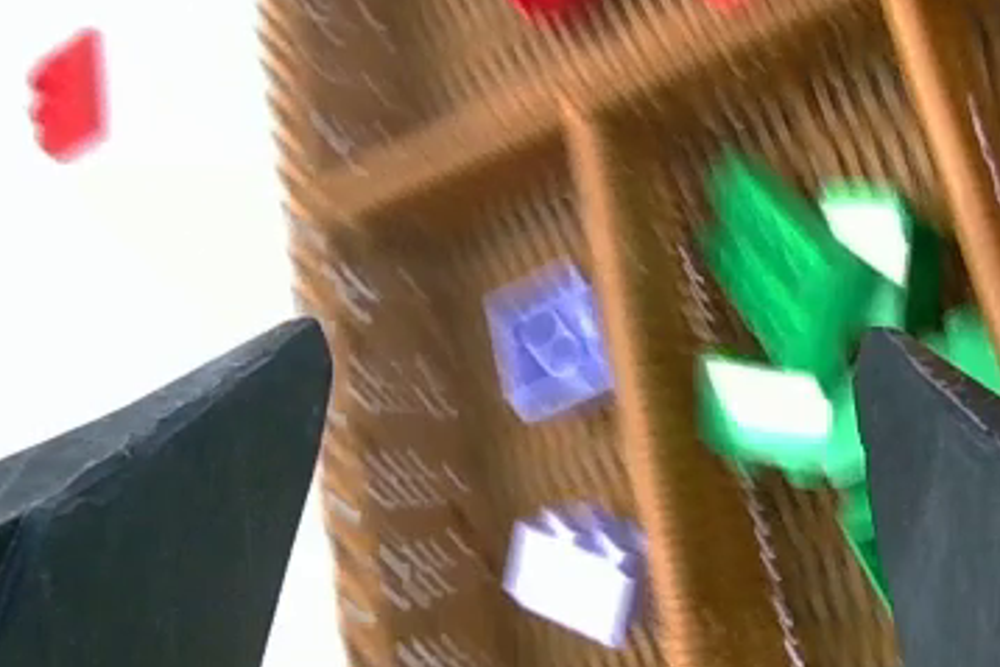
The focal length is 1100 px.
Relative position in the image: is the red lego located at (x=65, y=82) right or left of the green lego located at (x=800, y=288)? Left
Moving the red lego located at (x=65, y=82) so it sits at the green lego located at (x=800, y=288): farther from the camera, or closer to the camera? Closer
